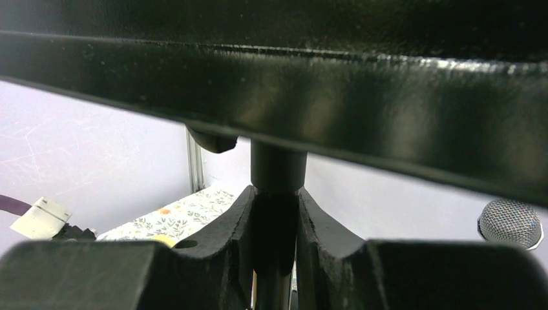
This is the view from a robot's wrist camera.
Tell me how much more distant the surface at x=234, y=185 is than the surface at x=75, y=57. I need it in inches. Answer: Approx. 30.4 in
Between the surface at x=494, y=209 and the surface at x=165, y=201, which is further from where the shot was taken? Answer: The surface at x=165, y=201
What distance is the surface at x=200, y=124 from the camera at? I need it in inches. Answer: Approx. 2.9 in
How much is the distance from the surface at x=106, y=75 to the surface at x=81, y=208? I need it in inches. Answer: Approx. 29.0 in
